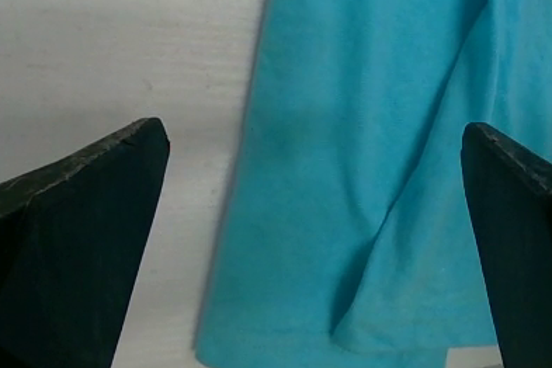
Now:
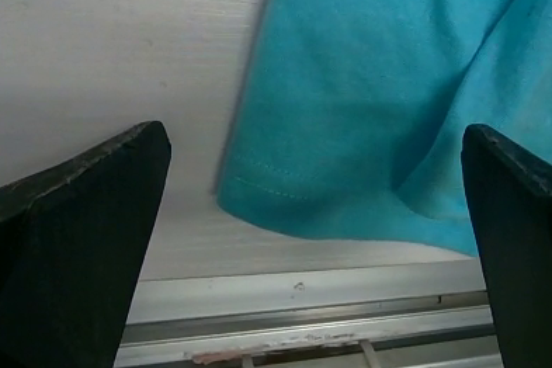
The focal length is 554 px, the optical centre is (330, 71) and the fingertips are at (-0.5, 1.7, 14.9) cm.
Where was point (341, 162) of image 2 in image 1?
[288, 316]
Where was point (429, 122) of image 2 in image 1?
[350, 281]
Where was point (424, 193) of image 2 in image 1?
[352, 335]
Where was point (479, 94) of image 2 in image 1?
[385, 258]
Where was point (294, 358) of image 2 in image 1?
out of view
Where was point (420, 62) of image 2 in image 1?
[341, 236]
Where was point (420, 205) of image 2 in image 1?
[350, 344]
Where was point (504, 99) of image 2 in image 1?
[403, 260]
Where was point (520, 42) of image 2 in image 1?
[410, 217]
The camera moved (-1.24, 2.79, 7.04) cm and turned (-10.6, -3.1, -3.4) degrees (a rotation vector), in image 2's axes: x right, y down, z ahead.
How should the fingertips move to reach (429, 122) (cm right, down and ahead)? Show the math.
Same point in image 1: (350, 281)
Lens distortion: small
Without the rotation = (350, 281) rotated by (10.6, 3.1, 3.4) degrees = (369, 172)
Shift in x = 369 - 429 = -60 px
Pixels from centre = 369 - 330 = 39 px
Depth = (focal length * move right - pixels from centre * move ahead) / shift = (554 * (-1.24) - 39 * 7.04) / (-60) = (-686.96 - 274.56) / (-60) = -961.52 / (-60) = 16.0 cm
Right of the camera = (x - centre x) * depth / focal length = (429 - 330) * 16.0 / 554 = 2.9 cm
Down from the camera = (y - centre y) * depth / focal length = (122 - 71) * 16.0 / 554 = 1.5 cm
From the fingertips = (right, down, depth) - fingertips = (2.9, 1.5, 16.0) - (-0.5, 1.7, 14.9) = (3.4, -0.2, 1.1) cm
Would the fingertips close on that exact spot? maybe
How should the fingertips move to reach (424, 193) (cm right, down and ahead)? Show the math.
Same point in image 1: (352, 335)
Lens distortion: small
Without the rotation = (352, 335) rotated by (10.6, 3.1, 3.4) degrees = (368, 220)
Shift in x = 368 - 424 = -56 px
Pixels from centre = 368 - 330 = 38 px
Depth = (focal length * move right - pixels from centre * move ahead) / shift = (554 * (-1.24) - 38 * 7.04) / (-56) = (-686.96 - 267.52) / (-56) = -954.48 / (-56) = 17.0 cm
Right of the camera = (x - centre x) * depth / focal length = (424 - 330) * 17.0 / 554 = 2.9 cm
Down from the camera = (y - centre y) * depth / focal length = (193 - 71) * 17.0 / 554 = 3.7 cm
From the fingertips = (right, down, depth) - fingertips = (2.9, 3.7, 17.0) - (-0.5, 1.7, 14.9) = (3.4, 2.0, 2.1) cm
Would the fingertips close on that exact spot? no
